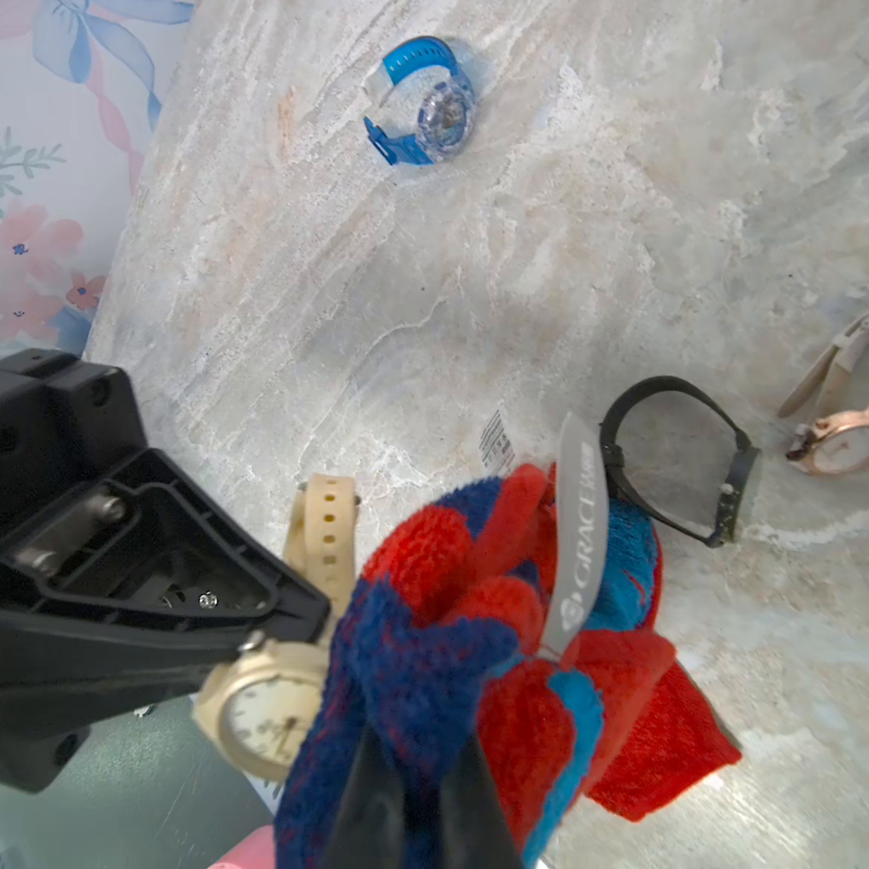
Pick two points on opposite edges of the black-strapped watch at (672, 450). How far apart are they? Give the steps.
Physical span ≈ 7.5 cm
Edge pixels: (604, 416), (745, 488)
Apparent span = √((745 − 604)² + (488 − 416)²) = 158 px
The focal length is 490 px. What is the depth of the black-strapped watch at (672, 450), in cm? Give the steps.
Distance from the camera = focal length × physical span ÷ apparent span = 490 × 7.5 ÷ 158 = 23.3 cm
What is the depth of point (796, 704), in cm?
21.2
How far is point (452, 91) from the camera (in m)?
0.292
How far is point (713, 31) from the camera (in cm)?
25.0
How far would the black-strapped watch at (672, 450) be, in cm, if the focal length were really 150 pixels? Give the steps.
Distance from the camera = focal length × physical span ÷ apparent span = 150 × 7.5 ÷ 158 = 7.1 cm
